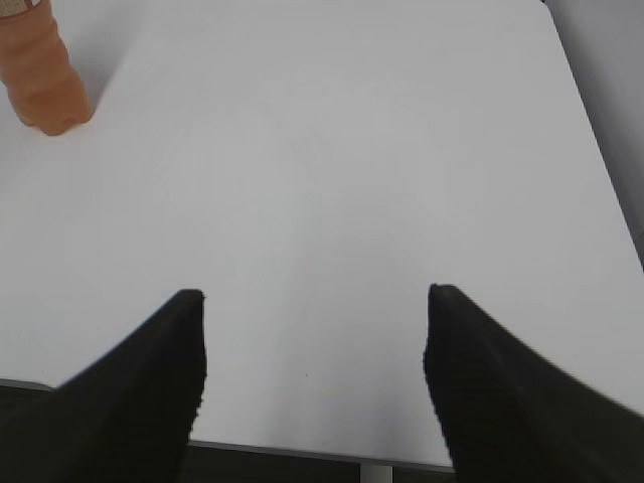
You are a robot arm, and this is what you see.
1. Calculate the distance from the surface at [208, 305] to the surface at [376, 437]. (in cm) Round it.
Roughly 14 cm.
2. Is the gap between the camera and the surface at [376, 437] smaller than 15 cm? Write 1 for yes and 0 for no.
0
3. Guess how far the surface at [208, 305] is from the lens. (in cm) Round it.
Roughly 35 cm.
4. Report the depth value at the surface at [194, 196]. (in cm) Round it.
Roughly 41 cm.
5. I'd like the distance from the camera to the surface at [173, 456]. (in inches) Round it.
Roughly 4 in.
